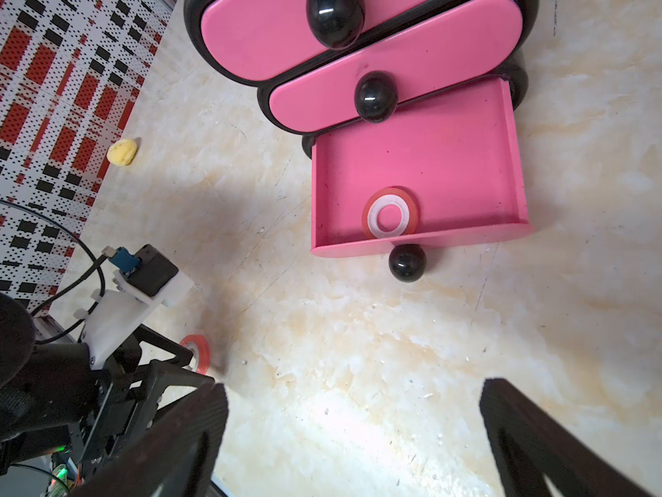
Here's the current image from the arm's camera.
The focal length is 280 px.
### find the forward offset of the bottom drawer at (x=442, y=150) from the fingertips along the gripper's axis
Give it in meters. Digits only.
0.204

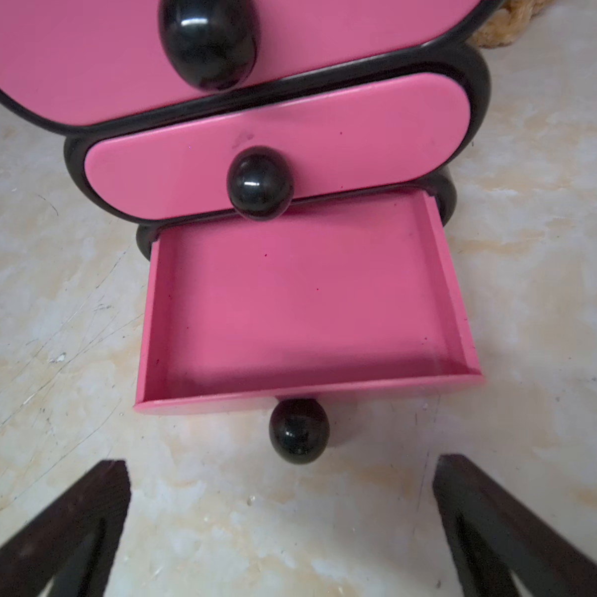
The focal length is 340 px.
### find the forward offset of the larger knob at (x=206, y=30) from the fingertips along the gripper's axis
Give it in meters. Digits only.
0.047

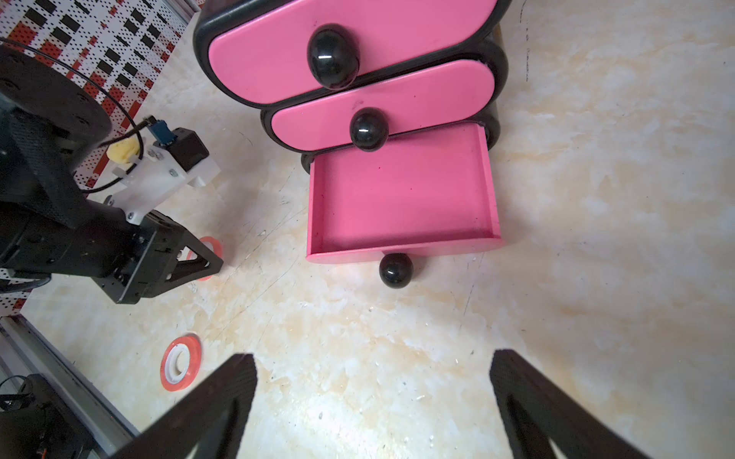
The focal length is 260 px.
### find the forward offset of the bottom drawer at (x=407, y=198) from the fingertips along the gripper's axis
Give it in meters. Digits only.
0.189

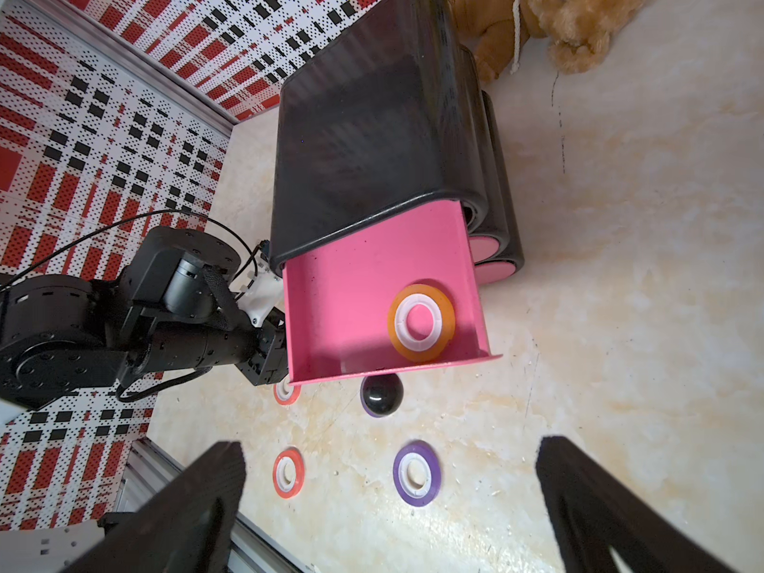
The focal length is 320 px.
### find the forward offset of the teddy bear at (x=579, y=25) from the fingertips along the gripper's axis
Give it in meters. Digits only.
0.338

